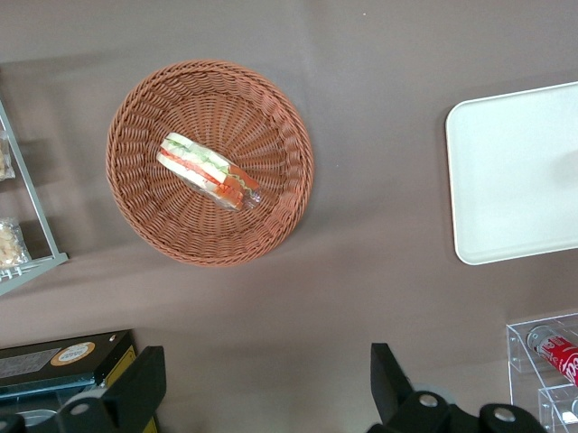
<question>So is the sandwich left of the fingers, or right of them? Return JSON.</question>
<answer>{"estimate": "left"}</answer>
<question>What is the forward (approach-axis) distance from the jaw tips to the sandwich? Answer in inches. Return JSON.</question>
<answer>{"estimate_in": 11.6}</answer>
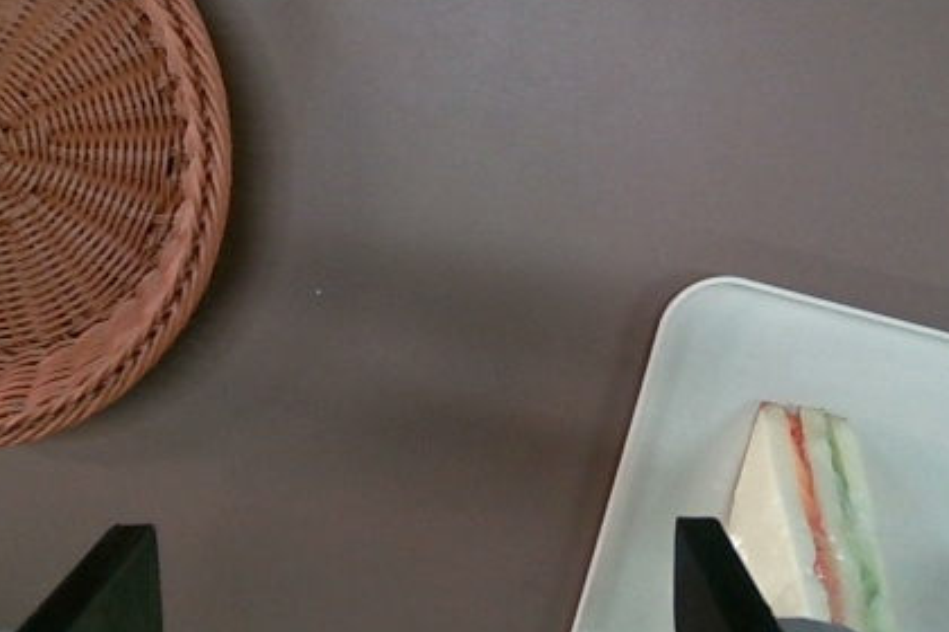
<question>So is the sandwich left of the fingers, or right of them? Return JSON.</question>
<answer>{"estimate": "right"}</answer>
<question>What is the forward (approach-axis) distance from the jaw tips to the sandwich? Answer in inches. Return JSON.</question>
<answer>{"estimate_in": 9.1}</answer>
